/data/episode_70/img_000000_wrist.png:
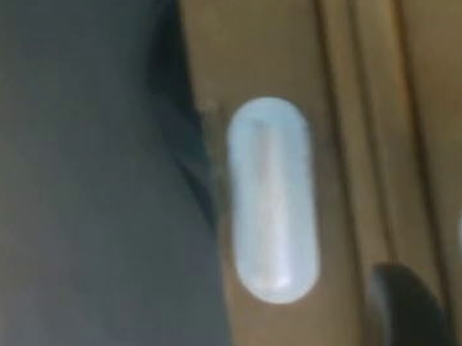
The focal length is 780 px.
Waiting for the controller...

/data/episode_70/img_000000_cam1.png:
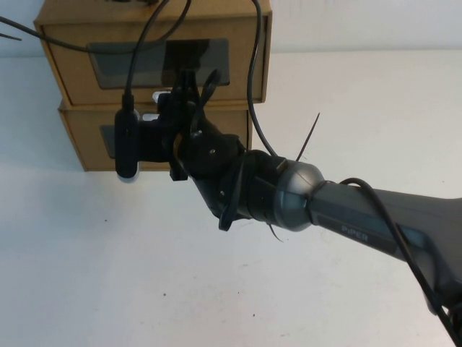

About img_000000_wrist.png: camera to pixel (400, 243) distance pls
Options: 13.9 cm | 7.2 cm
13.9 cm
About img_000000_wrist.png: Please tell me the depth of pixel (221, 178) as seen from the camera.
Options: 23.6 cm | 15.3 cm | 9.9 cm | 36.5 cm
15.3 cm
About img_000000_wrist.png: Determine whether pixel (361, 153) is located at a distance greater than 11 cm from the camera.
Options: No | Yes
Yes
